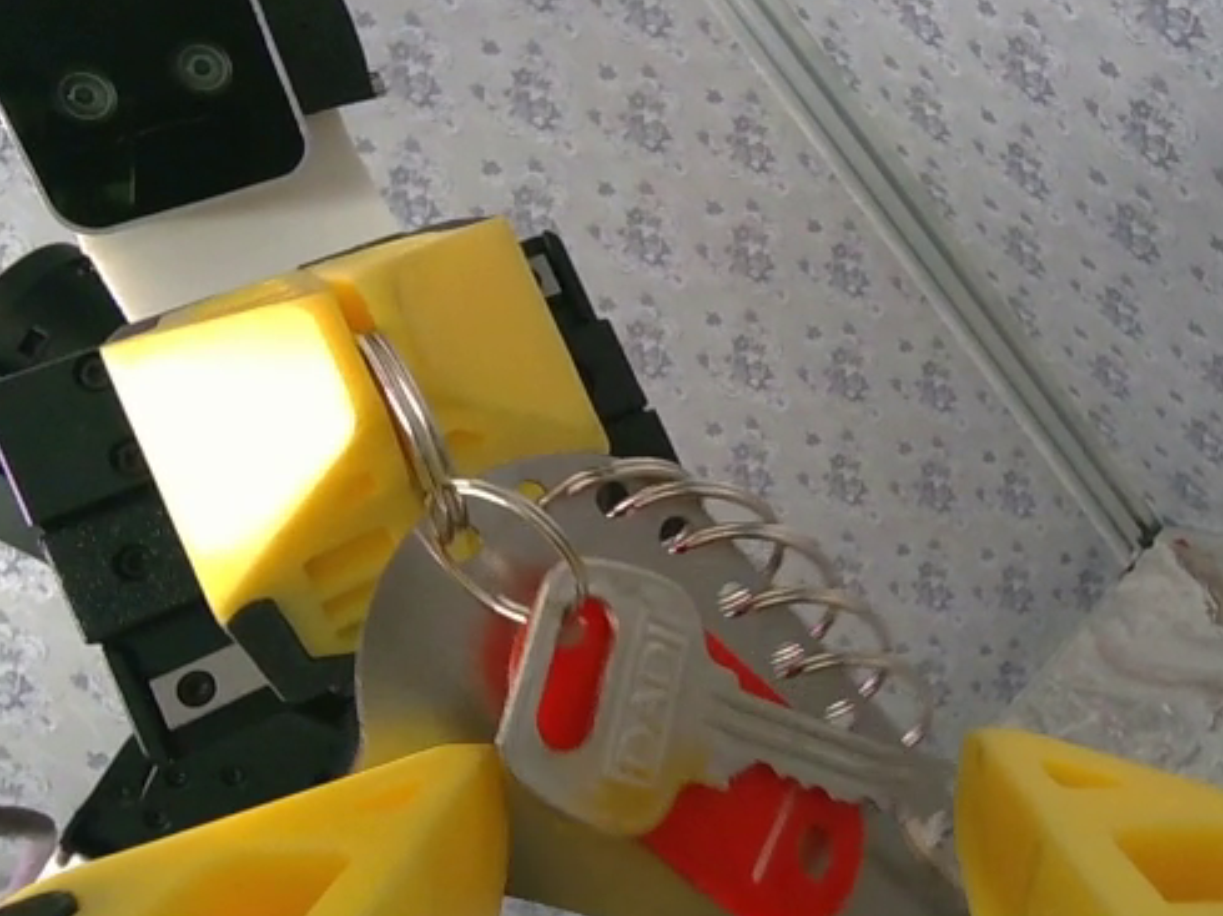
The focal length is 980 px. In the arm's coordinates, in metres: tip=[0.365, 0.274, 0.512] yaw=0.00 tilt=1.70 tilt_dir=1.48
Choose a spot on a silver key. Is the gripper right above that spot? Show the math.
Silver key: pixel (677, 725)
Going straight down, the gripper lands at: (840, 909)
Offset right in the image ≈ -0.002 m
Offset up in the image ≈ 0.006 m
Image right, in the arm's axes = (cos(yaw), sin(yaw)) = (cos(0.00), sin(0.00)) = (1.000, 0.000)
Image up, in the arm's axes = (-sin(yaw), cos(yaw)) = (0.000, 1.000)
Move = offset right × image right + offset up × image up = -0.002 × (1.000, 0.000) + 0.006 × (0.000, 1.000) = (-0.002, 0.006) m
New position = tip + move = (0.365, 0.274) + (-0.002, 0.006) = (0.363, 0.280) m
Distance to move = √((-0.002)² + 0.006²) = 0.006 m
Lined up (within 0.02 m)? 0.006 < 0.02, so yes
